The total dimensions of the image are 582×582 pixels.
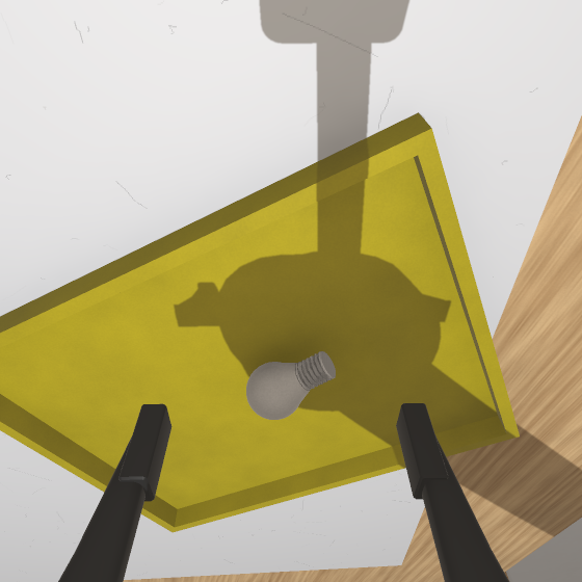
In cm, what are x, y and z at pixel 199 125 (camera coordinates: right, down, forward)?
(-3.1, -5.5, 14.5)

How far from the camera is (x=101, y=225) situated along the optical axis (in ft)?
0.548

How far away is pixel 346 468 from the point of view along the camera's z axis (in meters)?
0.274

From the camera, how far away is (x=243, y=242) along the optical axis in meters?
0.171

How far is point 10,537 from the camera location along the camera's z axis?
33.5 cm

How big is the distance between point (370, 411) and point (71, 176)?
18.8 centimetres

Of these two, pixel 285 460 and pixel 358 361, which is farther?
pixel 285 460

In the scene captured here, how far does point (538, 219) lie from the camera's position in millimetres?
174

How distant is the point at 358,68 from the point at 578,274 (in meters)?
0.136

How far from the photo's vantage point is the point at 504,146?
0.154 m

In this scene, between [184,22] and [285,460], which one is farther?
[285,460]

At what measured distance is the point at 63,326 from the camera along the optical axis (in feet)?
0.641

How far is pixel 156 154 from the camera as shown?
0.150 m

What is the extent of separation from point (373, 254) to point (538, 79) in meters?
0.080

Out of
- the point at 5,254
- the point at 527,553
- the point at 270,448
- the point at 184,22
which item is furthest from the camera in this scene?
the point at 527,553

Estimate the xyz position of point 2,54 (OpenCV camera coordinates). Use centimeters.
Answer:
(-8.6, -7.0, 12.9)

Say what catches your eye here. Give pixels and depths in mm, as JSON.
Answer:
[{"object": "bulb", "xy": [286, 385], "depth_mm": 196}, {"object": "tray", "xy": [256, 312], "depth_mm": 195}]

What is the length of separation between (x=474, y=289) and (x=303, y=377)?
3.22 inches
